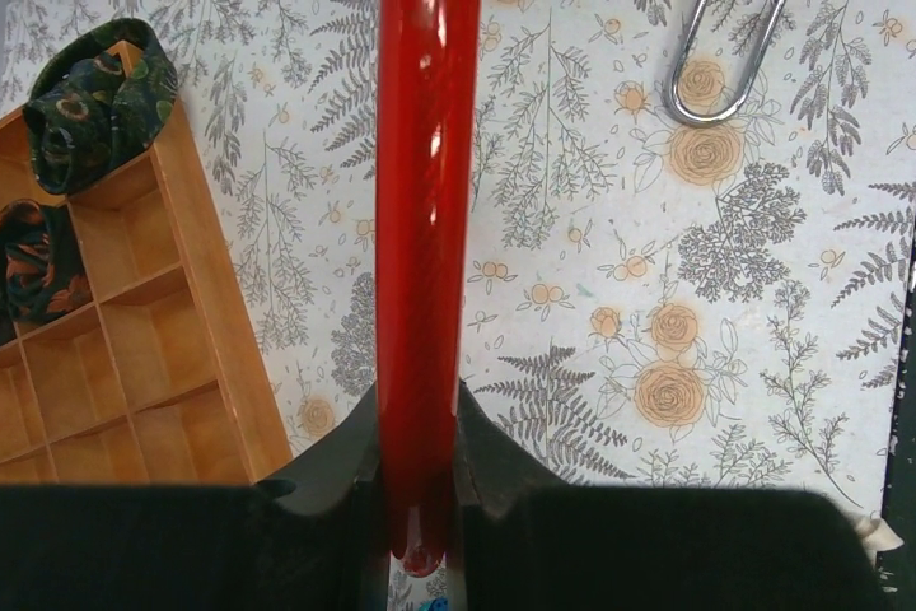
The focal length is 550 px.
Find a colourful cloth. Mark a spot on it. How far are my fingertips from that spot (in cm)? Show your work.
Where the fingertips would meet: pixel (420, 380), depth ~ 14.9 cm
Colourful cloth: pixel (94, 111), depth ~ 36.6 cm
Forward = object depth - fingertip depth = 36.6 - 14.9 = 21.7 cm
Right of the fingertips ~ -22.4 cm
Down from the fingertips ~ -15.4 cm
Distance = sqrt(forward**2 + right**2 + down**2) = sqrt(21.7**2 + (-22.4)**2 + (-15.4)**2) = 34.8 cm
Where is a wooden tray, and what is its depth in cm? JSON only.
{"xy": [102, 419], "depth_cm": 41.6}
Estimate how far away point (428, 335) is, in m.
0.072
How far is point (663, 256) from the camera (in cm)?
33.1
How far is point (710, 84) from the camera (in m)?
0.324
